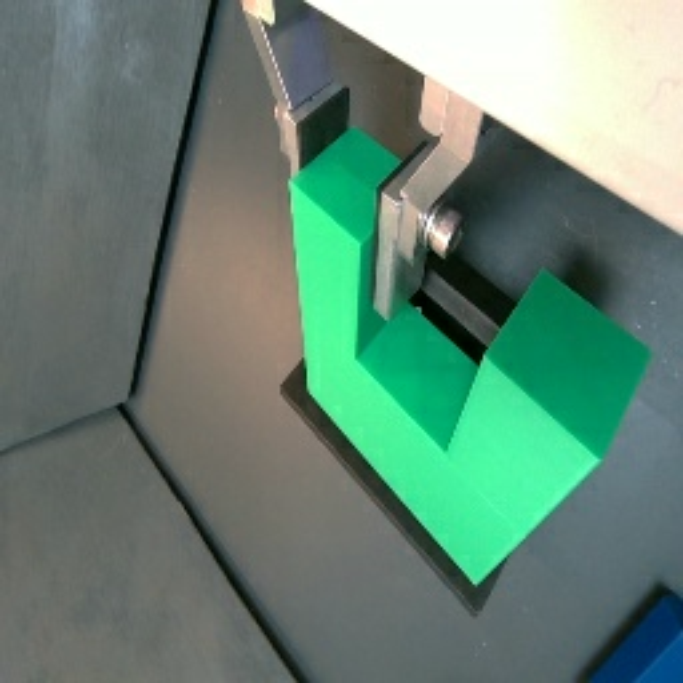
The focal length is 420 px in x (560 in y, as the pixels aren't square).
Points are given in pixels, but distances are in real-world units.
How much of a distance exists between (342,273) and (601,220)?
4.35 inches

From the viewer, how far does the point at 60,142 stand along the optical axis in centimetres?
26.9

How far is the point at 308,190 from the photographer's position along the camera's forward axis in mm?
128

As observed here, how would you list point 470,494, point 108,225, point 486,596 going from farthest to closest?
point 108,225
point 486,596
point 470,494

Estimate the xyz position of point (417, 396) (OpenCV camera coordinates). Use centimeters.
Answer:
(3.0, 1.5, 14.9)

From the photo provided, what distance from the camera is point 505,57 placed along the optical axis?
0.065 meters

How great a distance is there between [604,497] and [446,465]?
8.5 centimetres

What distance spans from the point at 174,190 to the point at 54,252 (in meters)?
0.091

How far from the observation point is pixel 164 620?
30.0 cm

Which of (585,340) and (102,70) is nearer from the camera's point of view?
(585,340)

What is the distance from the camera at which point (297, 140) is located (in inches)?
5.01

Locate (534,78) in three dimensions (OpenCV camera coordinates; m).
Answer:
(0.031, -0.030, 0.063)

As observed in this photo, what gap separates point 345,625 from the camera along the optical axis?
0.260 metres

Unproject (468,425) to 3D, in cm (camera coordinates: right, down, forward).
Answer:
(3.9, 1.8, 12.1)

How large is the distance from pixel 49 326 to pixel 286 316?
0.652 ft

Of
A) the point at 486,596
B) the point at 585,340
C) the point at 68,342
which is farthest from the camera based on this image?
the point at 68,342

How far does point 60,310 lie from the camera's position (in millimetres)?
313

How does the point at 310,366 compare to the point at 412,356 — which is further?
the point at 310,366

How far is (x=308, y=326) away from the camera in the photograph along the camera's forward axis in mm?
170

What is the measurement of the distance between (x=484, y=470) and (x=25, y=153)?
31.0cm

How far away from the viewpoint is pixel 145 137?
0.275 meters

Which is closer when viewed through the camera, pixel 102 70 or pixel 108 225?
pixel 102 70

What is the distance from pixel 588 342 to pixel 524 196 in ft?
0.295
